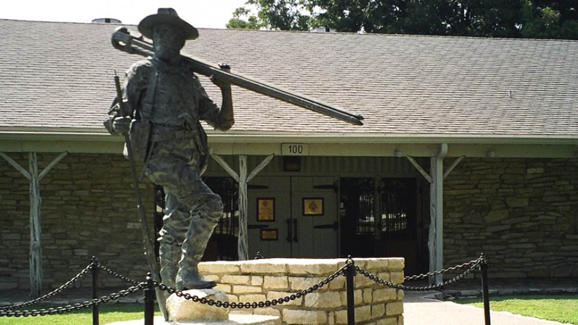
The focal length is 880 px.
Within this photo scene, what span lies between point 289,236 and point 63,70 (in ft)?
17.4

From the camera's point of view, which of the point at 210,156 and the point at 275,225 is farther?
the point at 275,225

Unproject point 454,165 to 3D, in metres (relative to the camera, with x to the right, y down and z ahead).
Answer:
(2.77, 0.04, 14.77)

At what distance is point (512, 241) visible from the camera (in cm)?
1686

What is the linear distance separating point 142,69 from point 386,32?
23.2m

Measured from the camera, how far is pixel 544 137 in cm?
1458

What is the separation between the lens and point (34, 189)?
13664 millimetres

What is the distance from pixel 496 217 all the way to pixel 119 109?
1104 cm

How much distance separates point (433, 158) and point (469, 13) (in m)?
17.4

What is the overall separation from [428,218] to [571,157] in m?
3.35

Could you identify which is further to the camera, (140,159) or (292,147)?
(292,147)

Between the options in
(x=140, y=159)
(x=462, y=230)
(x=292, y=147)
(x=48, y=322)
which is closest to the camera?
(x=140, y=159)

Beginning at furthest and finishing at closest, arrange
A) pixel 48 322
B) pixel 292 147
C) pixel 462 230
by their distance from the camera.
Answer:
pixel 462 230
pixel 292 147
pixel 48 322

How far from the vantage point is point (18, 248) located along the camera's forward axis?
15578 millimetres

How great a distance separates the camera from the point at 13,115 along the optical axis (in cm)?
1409

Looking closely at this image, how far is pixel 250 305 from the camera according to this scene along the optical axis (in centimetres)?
705

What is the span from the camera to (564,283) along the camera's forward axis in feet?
51.7

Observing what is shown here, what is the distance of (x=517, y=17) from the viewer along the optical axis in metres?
29.2

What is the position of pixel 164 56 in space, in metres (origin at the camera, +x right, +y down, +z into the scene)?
(-1.03, -0.87, 7.26)

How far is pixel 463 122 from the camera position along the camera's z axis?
15328 mm

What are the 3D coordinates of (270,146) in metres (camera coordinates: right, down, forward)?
(-0.29, -0.27, 14.20)

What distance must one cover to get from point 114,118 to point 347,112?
6.28ft

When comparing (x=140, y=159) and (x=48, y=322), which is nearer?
(x=140, y=159)
